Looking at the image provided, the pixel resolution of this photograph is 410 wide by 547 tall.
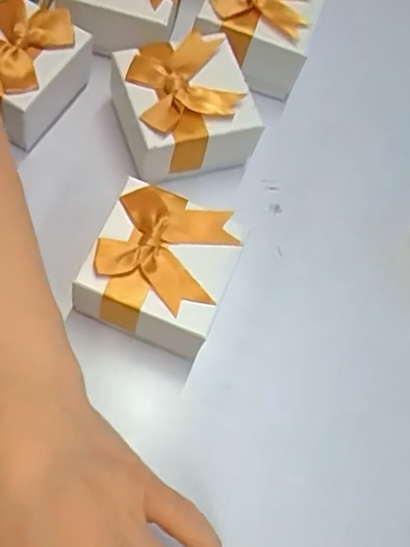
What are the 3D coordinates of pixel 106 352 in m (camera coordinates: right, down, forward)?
(-0.054, 0.044, 0.290)

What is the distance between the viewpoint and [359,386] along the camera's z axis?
30.8cm

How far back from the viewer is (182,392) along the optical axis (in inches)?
11.58

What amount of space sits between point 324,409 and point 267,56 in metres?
0.216

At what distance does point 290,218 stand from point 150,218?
104 millimetres

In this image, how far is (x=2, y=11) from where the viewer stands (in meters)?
0.334

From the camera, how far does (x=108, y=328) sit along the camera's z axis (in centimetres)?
29.5

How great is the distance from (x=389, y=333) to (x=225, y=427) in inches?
4.20

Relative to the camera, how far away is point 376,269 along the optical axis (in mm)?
353

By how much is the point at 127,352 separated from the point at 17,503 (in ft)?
0.380

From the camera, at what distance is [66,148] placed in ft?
1.124

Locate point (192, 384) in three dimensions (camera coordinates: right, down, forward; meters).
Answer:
(-0.008, 0.061, 0.295)

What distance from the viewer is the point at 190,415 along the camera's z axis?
0.292 m

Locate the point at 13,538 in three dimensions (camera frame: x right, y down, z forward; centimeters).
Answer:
(-7.0, 9.8, 18.4)

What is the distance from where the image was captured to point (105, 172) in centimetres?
34.3

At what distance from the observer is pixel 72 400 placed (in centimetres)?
21.7
